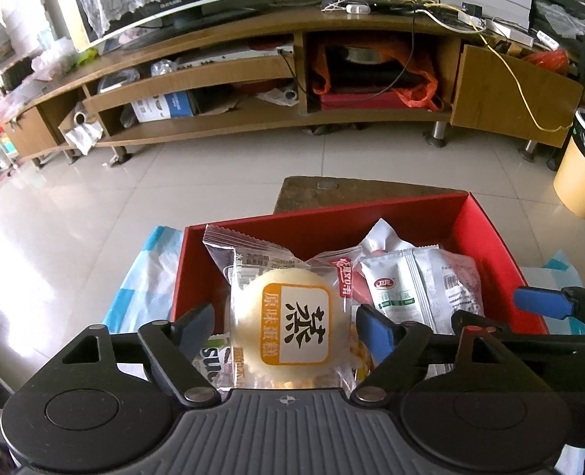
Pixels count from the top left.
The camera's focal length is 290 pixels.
Operator: please estimate depth for the point at (421, 187)
Use centimeters.
Robot: 36.7 cm
Operator: Find the distance between the point at (474, 264) and the camera. Use centimeters.
Robot: 22.7 cm
Operator: Which is nearest the camera out of the point at (409, 295) and the point at (187, 118)?
Robot: the point at (409, 295)
Operator: Find the real distance, not the image one, between the point at (187, 118) and the point at (276, 188). Use centimeters.
Robot: 37.4 cm
Operator: Along the viewing direction, how far away is the point at (309, 87)? Use centimeters.
Robot: 67.2 cm
